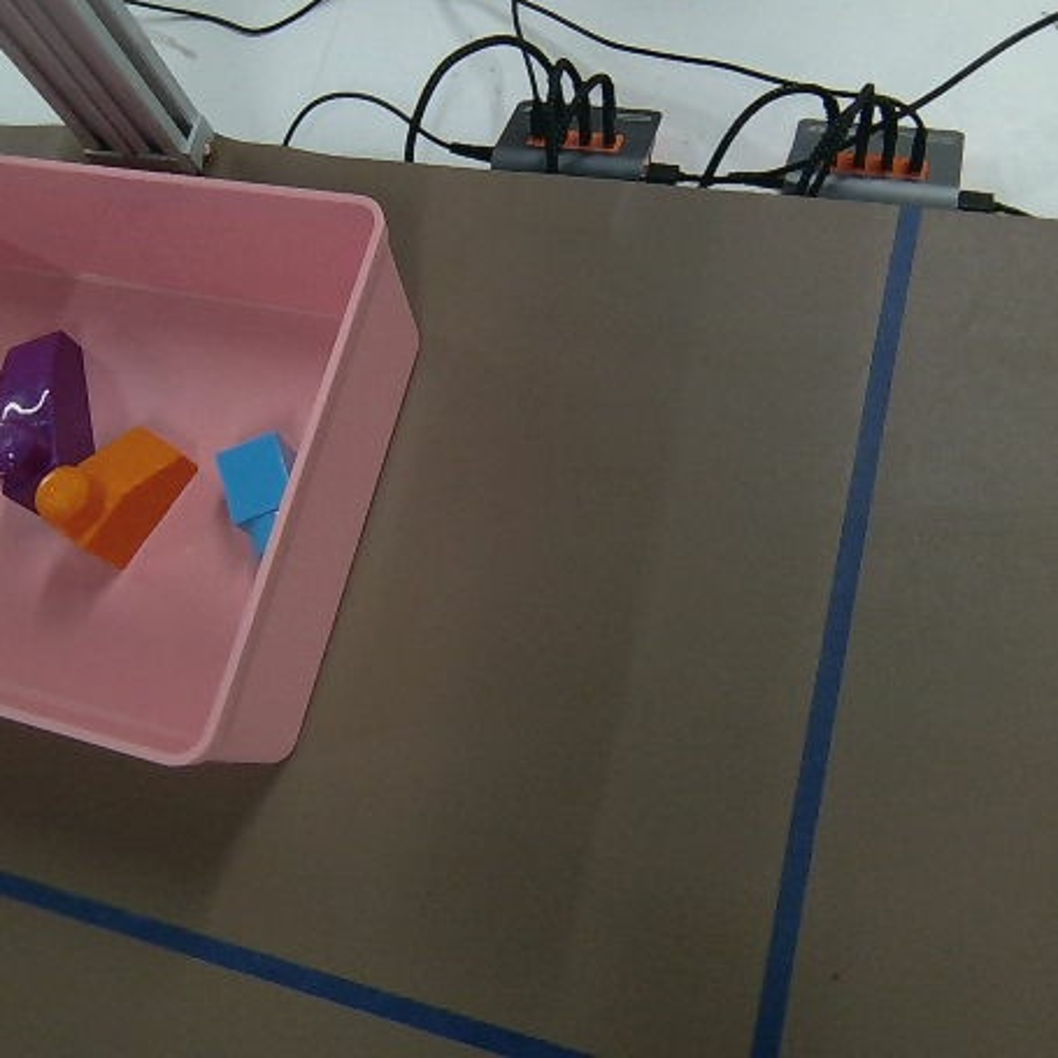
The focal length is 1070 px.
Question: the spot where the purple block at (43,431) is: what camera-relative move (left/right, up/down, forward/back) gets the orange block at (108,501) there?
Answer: 39 mm left, then 33 mm up, then 21 mm forward

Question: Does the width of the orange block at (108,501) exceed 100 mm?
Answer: No

